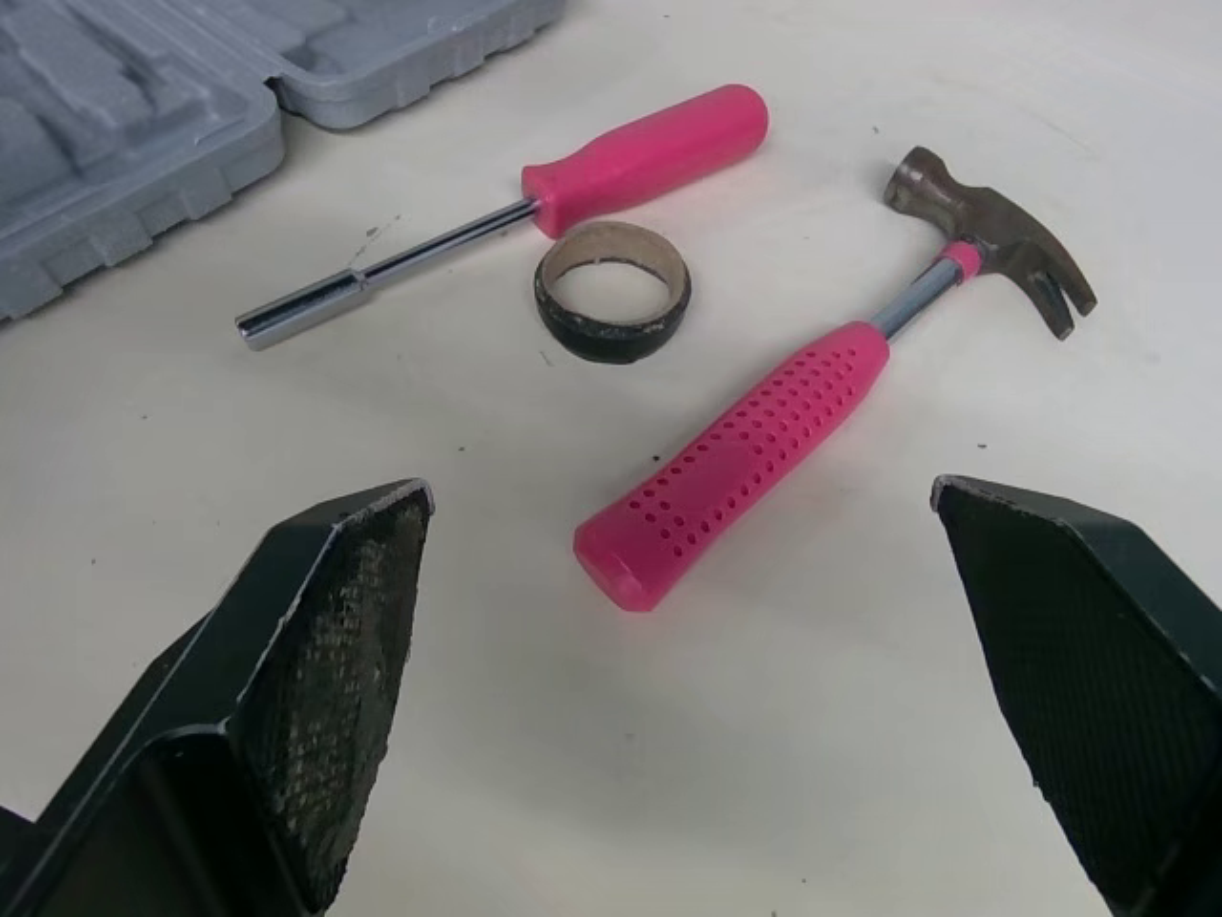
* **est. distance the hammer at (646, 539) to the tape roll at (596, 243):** 0.095 m
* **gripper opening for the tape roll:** 0.042 m
